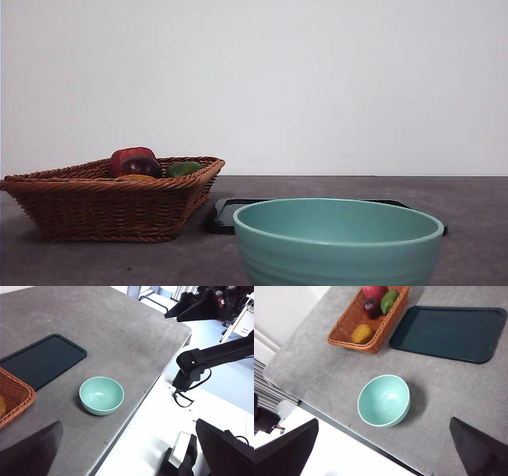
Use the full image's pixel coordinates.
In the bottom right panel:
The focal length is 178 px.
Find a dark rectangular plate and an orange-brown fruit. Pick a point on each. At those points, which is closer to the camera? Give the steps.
Dark rectangular plate: at (448, 334), depth ~ 46.0 cm
Orange-brown fruit: at (362, 334), depth ~ 52.2 cm
Depths: 46.0 < 52.2
Answer: dark rectangular plate
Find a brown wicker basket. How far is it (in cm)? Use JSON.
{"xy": [346, 330], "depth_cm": 60.6}
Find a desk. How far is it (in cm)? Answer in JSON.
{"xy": [313, 368], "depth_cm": 62.0}
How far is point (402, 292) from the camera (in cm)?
52.4
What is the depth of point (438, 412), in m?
0.37
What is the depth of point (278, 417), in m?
0.55
